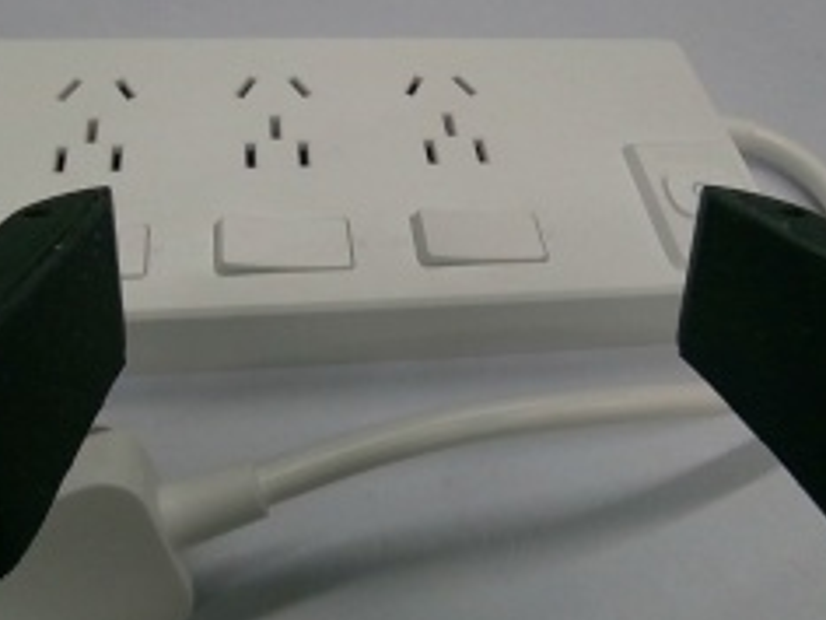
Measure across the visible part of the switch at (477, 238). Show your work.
True size ≈ 3.0 cm
Edge pixels: (414, 238), (540, 238)
Apparent size = 540 - 414 = 126 px
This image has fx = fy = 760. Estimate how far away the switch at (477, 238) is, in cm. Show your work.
Depth = focal length · true size / apparent size = 760 · 3.0 / 126 = 18.1 cm
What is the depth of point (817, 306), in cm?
8.2
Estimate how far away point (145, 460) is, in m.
0.133
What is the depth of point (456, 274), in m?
0.169
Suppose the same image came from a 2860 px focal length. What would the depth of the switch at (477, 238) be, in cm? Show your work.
Depth = focal length · true size / apparent size = 2860 · 3.0 / 126 = 68.1 cm
